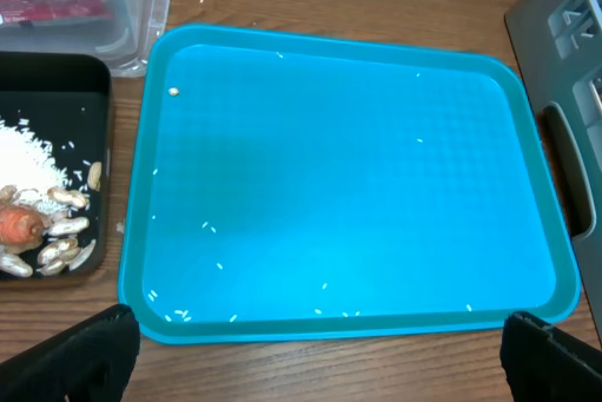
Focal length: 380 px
Input: Tool tip moves 18 cm along its heading. Still short of the grey dish rack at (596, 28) afterwards?
1. No
2. Yes
Output: 2. Yes
Input: Along the hand's own axes, what displacement gets it to the black tray at (50, 89)?
1. 24.1 cm right, 0.6 cm up and 27.1 cm forward
2. 24.1 cm left, 0.6 cm up and 27.1 cm forward
Output: 2. 24.1 cm left, 0.6 cm up and 27.1 cm forward
Input: Hey, is the teal tray at (348, 150) within 20 cm of your fingertips right now?
1. Yes
2. No
Output: 2. No
Input: Must the jaws be moved left so they line up with the grey dish rack?
1. No
2. Yes
Output: 1. No
Input: In the wrist camera's image, what's the vertical gap between the grey dish rack and the gripper's pointing direction?
1. 5.1 cm down
2. 5.1 cm up
Output: 2. 5.1 cm up
